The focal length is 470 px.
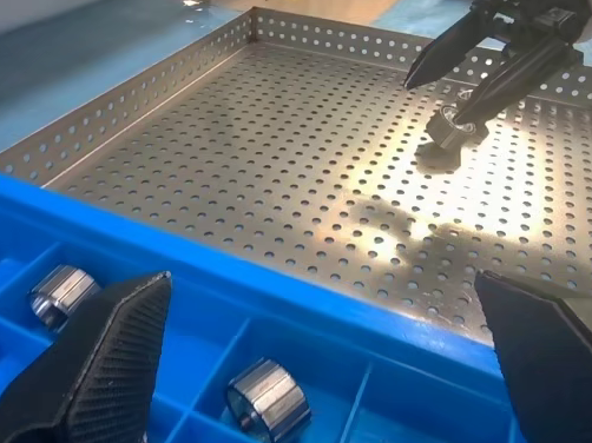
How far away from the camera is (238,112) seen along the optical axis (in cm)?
44.9

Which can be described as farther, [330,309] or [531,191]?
[531,191]

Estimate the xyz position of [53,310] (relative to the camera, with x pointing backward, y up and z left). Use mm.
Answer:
(-220, -44, 119)

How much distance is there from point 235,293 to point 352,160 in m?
0.214

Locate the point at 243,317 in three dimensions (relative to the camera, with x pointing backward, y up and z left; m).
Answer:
(-0.209, -0.044, 0.024)

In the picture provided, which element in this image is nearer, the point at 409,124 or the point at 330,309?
the point at 330,309

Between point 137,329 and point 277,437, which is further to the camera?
point 277,437

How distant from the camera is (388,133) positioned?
1.394ft

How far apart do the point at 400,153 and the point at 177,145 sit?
0.626 ft

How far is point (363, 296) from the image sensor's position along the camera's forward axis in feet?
0.899

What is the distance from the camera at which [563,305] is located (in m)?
0.078

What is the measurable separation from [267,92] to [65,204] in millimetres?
293

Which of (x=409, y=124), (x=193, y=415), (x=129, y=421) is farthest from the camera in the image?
(x=409, y=124)

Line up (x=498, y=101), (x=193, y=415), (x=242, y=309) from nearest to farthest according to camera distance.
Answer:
(x=193, y=415), (x=242, y=309), (x=498, y=101)

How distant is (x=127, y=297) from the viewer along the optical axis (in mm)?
83

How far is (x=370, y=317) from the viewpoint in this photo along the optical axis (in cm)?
19.1

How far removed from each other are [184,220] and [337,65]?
310 millimetres

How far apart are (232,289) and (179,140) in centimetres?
23.8

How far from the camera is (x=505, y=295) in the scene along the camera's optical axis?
9.3cm

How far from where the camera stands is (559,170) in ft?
1.255

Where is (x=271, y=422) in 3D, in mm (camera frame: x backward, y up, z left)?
(-179, -80, 10)

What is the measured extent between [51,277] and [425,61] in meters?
0.287

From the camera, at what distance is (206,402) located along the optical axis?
0.181 meters
